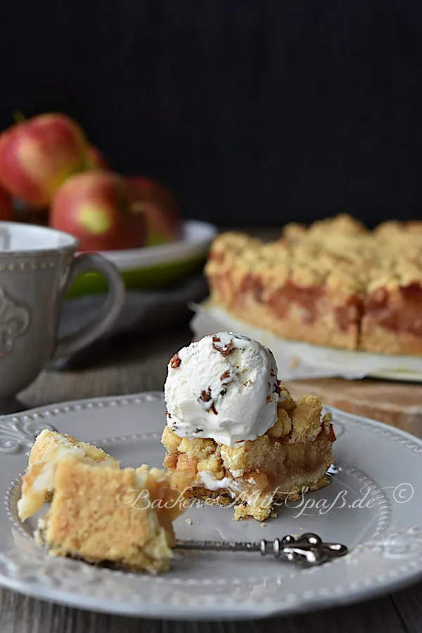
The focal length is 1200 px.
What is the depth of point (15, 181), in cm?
91.0
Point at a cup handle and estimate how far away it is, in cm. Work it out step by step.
Position in the image: (106, 309)
Edge pixels: (78, 350), (106, 259)
Size in the image = √((106 − 78)² + (350 − 259)²) = 95 px
Real size ≈ 6.0 cm
Depth = focal length × real size / size in the image = 1200 × 6.0 / 95 = 75.8 cm
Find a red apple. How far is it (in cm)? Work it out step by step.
Position in the image: (97, 212)
Edge pixels: (59, 188), (143, 240)
Size in the image = √((143 − 59)² + (240 − 188)²) = 99 px
Real size ≈ 7.3 cm
Depth = focal length × real size / size in the image = 1200 × 7.3 / 99 = 88.5 cm
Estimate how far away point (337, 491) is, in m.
0.570
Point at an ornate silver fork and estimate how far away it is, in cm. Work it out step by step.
Position in the image: (278, 548)
Edge pixels: (176, 544), (347, 552)
Size in the image = √((347 − 176)² + (552 − 544)²) = 171 px
Real size ≈ 7.2 cm
Depth = focal length × real size / size in the image = 1200 × 7.2 / 171 = 50.5 cm
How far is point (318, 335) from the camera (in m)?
0.817
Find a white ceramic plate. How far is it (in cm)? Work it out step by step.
Position in the image: (153, 261)
Edge pixels: (67, 293), (215, 234)
Size in the image = √((215 − 67)² + (293 − 234)²) = 159 px
Real size ≈ 11.7 cm
Depth = focal length × real size / size in the image = 1200 × 11.7 / 159 = 88.3 cm
